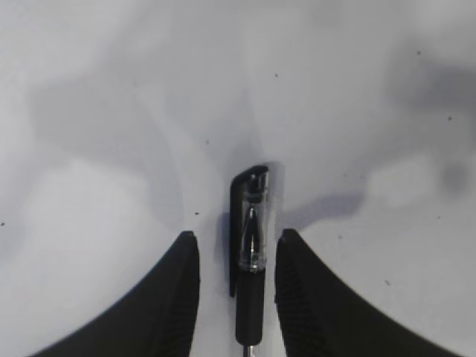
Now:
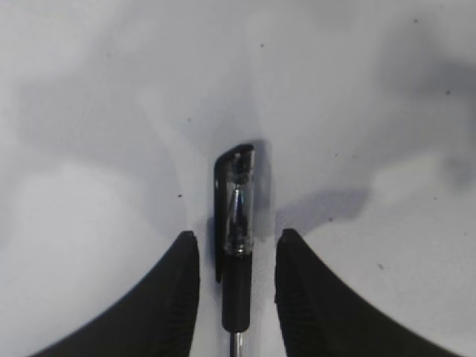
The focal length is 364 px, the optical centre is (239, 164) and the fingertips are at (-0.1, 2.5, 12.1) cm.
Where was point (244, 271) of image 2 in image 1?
[257, 286]
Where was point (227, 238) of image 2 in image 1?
[242, 254]
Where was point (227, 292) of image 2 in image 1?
[240, 306]
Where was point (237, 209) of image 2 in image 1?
[251, 224]
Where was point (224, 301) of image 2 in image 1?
[238, 315]
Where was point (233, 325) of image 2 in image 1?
[246, 338]
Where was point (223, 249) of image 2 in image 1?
[238, 264]
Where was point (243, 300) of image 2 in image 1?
[256, 314]
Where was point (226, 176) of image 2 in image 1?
[242, 195]
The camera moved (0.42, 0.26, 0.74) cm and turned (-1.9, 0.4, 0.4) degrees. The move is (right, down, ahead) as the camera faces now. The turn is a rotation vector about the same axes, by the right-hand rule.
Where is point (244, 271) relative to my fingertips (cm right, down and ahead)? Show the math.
Same point in image 1: (257, 286)
Lens distortion: small
Corrected for the turn = (257, 286) rotated by (1.9, -0.4, -0.4) degrees = (255, 273)
Shift in x = 255 - 244 = 11 px
Pixels from centre = 255 - 239 = 16 px
Depth = (focal length * move right - pixels from centre * move ahead) / shift = (364 * 0.42 - 16 * 0.74) / 11 = (152.88 - 11.84) / 11 = 141.04 / 11 = 12.8 cm
Right of the camera = (x - centre x) * depth / focal length = (244 - 239) * 12.8 / 364 = 0.2 cm
Down from the camera = (y - centre y) * depth / focal length = (271 - 164) * 12.8 / 364 = 3.8 cm
From the fingertips = (right, down, depth) - fingertips = (0.2, 3.8, 12.8) - (-0.1, 2.5, 12.1) = (0.3, 1.3, 0.7) cm
Between the fingers? maybe
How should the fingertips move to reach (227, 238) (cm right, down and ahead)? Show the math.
Same point in image 1: (242, 254)
Lens distortion: small
Corrected for the turn = (242, 254) rotated by (1.9, -0.4, -0.4) degrees = (240, 241)
Shift in x = 240 - 227 = 13 px
Pixels from centre = 240 - 239 = 1 px
Depth = (focal length * move right - pixels from centre * move ahead) / shift = (364 * 0.42 - 1 * 0.74) / 13 = (152.88 - 0.74) / 13 = 152.14 / 13 = 11.7 cm
Right of the camera = (x - centre x) * depth / focal length = (227 - 239) * 11.7 / 364 = -0.4 cm
Down from the camera = (y - centre y) * depth / focal length = (238 - 164) * 11.7 / 364 = 2.4 cm
From the fingertips = (right, down, depth) - fingertips = (-0.4, 2.4, 11.7) - (-0.1, 2.5, 12.1) = (-0.3, -0.1, -0.4) cm
Between the fingers? yes
